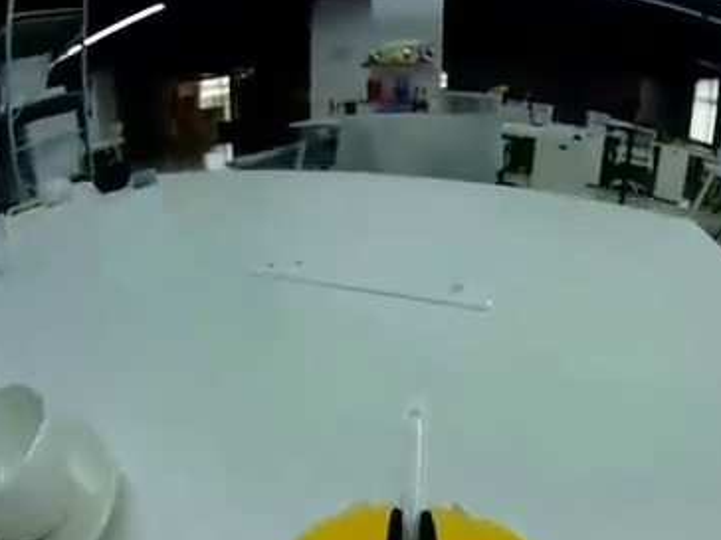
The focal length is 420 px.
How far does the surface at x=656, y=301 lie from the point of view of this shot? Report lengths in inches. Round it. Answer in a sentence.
The surface at x=656, y=301 sits 16 inches from the camera.
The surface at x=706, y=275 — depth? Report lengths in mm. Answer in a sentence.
The estimated depth of the surface at x=706, y=275 from the camera is 476 millimeters.
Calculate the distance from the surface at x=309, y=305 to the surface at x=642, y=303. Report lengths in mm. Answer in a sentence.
The distance separating the surface at x=309, y=305 and the surface at x=642, y=303 is roughly 374 millimeters.
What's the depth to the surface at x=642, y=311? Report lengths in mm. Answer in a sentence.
The depth of the surface at x=642, y=311 is 386 millimeters.
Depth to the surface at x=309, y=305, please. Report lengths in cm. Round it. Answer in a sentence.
The range from the camera to the surface at x=309, y=305 is 42 centimeters.
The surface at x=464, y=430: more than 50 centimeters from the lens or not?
No.
